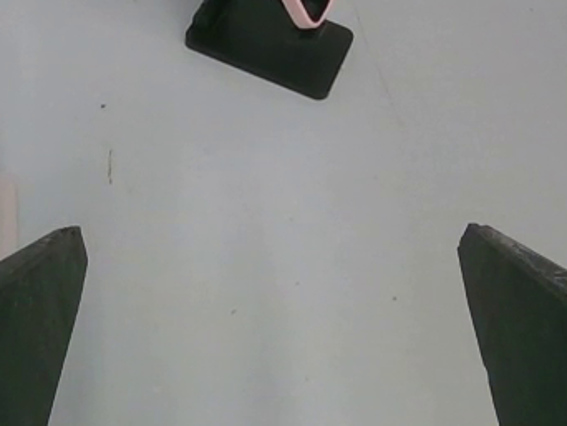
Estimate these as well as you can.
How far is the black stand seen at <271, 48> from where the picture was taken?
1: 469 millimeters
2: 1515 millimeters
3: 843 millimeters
1

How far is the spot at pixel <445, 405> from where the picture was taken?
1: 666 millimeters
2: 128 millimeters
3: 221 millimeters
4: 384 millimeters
4

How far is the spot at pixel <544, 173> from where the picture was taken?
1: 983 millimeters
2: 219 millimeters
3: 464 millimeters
3

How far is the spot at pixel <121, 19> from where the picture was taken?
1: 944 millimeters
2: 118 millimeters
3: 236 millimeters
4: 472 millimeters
4

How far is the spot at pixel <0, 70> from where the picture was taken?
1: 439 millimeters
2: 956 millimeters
1

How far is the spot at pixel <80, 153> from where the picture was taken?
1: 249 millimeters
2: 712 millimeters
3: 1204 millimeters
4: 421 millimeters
4

